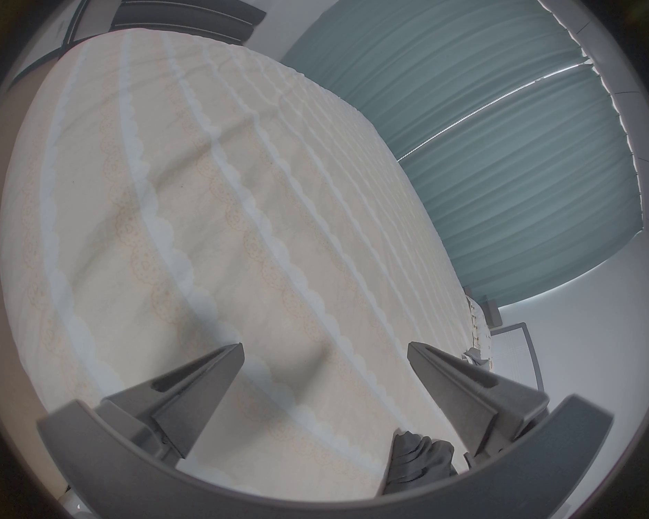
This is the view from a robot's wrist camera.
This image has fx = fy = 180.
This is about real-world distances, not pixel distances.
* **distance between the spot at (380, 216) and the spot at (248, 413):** 362 mm
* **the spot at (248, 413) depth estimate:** 89 mm
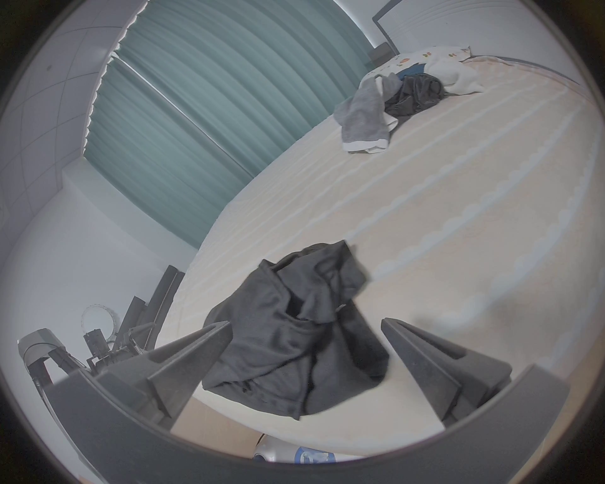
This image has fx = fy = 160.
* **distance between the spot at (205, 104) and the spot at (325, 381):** 1936 mm
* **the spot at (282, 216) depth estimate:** 409 mm
